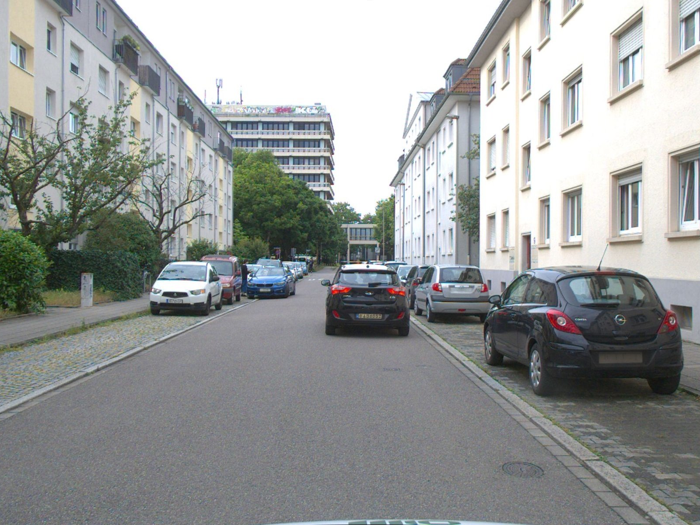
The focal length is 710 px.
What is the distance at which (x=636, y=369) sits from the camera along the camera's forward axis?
761 cm

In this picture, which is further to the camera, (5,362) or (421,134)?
(421,134)

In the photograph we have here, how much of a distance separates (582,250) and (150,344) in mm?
11328

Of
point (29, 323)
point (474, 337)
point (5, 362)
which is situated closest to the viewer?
point (5, 362)

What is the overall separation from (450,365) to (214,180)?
63.8 meters

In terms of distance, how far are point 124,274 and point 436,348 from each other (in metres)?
15.7

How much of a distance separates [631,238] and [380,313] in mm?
5599

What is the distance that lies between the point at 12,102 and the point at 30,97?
1.70 metres

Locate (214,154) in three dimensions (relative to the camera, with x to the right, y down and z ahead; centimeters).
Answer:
(-1379, -1044, 7218)

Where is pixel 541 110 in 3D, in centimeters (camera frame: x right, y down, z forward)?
(623, -471, 2277)

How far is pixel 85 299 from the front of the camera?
70.1 feet

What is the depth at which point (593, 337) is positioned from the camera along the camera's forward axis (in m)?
7.90

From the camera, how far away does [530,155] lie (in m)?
25.4

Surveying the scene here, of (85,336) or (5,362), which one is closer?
(5,362)

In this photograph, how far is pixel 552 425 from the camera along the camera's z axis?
6785 mm

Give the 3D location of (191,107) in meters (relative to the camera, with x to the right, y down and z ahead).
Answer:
(-12.95, -12.06, 58.02)

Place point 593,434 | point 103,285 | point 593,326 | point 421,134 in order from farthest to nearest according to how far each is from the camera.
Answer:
point 421,134
point 103,285
point 593,326
point 593,434

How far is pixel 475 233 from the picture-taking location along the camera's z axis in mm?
36879

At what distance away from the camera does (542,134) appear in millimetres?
22777

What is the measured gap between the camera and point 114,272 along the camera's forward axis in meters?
25.3

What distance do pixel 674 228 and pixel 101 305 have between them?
1737 centimetres

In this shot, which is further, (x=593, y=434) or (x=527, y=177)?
(x=527, y=177)

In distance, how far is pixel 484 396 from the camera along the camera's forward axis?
824 centimetres
